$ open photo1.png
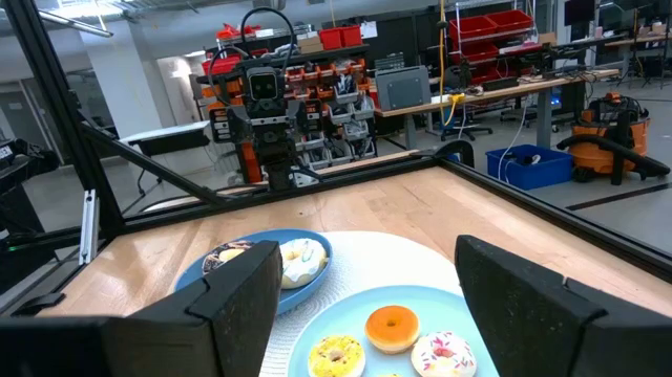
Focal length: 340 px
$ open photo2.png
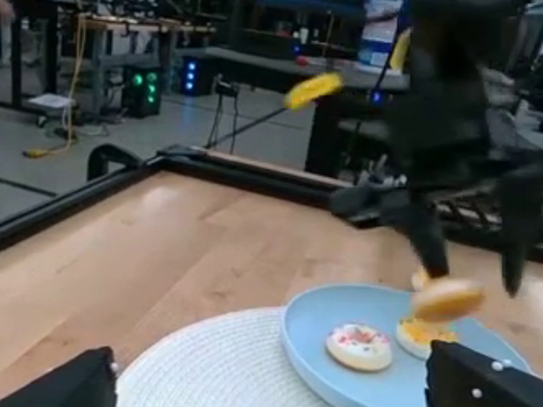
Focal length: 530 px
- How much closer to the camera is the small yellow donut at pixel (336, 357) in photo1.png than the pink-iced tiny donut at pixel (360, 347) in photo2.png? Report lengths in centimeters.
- 10.6 centimeters
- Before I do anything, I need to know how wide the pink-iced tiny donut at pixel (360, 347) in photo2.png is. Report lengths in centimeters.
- 4.7 centimeters
